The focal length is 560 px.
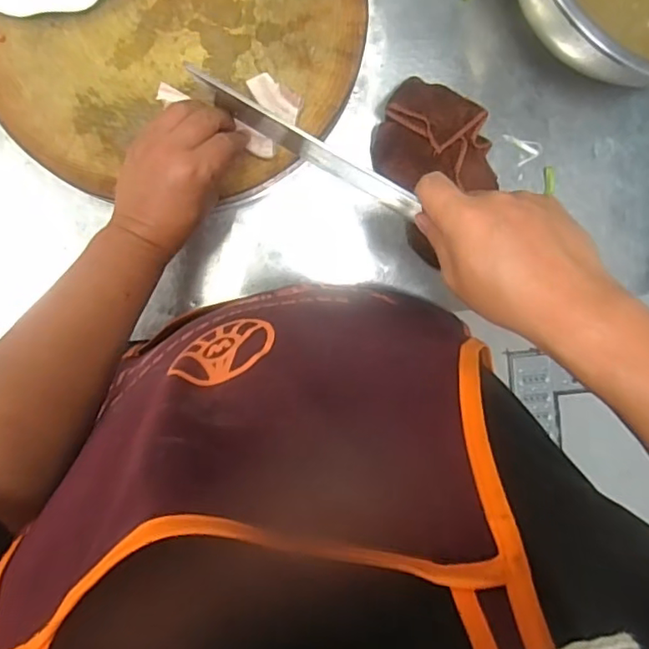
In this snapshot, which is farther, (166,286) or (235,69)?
(166,286)

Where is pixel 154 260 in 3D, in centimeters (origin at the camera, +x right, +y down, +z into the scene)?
(-13.6, -5.3, 44.0)

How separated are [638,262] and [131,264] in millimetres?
539

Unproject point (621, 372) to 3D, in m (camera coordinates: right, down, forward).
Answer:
(0.161, 0.024, 0.316)

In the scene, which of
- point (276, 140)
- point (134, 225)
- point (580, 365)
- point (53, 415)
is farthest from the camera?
point (276, 140)

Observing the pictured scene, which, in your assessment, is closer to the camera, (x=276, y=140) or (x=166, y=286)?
(x=276, y=140)

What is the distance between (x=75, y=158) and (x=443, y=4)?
1.383 feet

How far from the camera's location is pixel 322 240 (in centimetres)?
69.0

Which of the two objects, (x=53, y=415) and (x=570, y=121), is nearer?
(x=53, y=415)

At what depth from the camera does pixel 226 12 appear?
48.9 centimetres

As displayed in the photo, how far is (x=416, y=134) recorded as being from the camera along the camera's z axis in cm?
55.4

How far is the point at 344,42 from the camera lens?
49.2cm

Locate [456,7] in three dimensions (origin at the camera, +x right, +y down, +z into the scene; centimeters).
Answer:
(14.6, -35.1, 58.4)

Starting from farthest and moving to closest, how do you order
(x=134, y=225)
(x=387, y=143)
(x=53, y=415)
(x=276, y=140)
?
(x=387, y=143)
(x=276, y=140)
(x=134, y=225)
(x=53, y=415)

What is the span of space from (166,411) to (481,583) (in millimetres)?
161

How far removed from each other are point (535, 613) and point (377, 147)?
1.530 feet

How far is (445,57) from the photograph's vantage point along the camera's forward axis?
588 mm

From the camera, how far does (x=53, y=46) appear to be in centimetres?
47.8

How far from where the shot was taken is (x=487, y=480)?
0.244 m

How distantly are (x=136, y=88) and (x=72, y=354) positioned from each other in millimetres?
259

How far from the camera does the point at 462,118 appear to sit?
551mm

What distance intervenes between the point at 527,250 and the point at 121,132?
0.369 meters

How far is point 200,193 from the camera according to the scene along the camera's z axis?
0.435m
